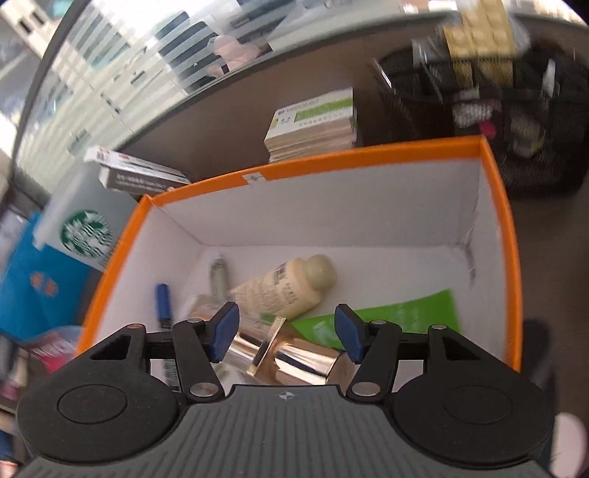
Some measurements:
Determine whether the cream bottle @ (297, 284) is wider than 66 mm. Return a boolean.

false

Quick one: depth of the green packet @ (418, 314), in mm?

164 mm, roughly.

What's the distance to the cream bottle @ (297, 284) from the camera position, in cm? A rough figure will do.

Estimated at 19 cm.

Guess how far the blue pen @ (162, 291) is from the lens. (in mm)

It's 262 mm away.

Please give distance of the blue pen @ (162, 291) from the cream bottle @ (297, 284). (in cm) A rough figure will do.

roughly 15 cm

